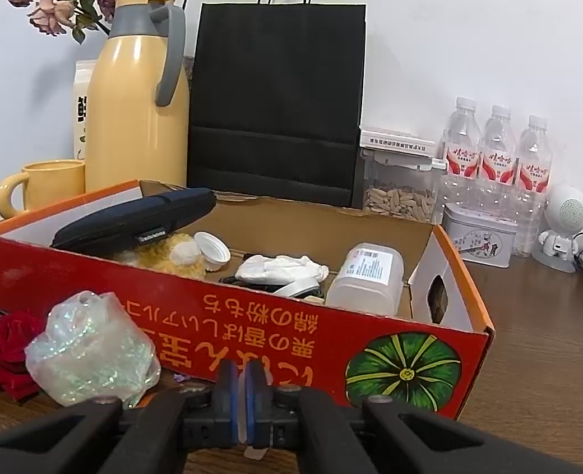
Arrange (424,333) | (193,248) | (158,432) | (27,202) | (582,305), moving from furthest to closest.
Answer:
(27,202)
(582,305)
(193,248)
(424,333)
(158,432)

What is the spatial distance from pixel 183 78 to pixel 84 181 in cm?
19.3

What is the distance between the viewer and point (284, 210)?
0.42 m

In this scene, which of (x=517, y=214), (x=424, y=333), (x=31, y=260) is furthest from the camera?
(x=517, y=214)

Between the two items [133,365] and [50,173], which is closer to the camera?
[133,365]

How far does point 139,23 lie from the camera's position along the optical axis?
454 millimetres

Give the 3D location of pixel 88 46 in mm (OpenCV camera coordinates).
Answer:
(-400, -401, 718)

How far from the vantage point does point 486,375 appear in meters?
0.28

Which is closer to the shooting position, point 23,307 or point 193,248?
point 23,307

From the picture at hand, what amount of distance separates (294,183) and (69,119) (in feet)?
1.73

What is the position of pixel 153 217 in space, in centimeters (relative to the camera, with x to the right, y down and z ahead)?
(-9.3, -1.4, 27.3)

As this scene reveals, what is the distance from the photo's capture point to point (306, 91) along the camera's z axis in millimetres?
562

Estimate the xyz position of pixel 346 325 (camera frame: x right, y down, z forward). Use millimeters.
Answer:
(27, 42, 196)

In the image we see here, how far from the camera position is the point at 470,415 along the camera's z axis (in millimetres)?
230

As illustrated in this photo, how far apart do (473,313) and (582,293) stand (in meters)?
0.42

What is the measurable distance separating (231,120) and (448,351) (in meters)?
0.49

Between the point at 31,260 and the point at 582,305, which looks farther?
the point at 582,305

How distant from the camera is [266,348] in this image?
20.9cm

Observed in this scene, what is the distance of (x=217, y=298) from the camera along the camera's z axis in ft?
0.68

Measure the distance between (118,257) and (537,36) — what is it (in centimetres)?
71.4

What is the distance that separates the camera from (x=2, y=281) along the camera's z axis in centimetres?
24.2

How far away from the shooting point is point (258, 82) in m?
0.58

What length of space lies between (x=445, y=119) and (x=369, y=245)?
43.7cm
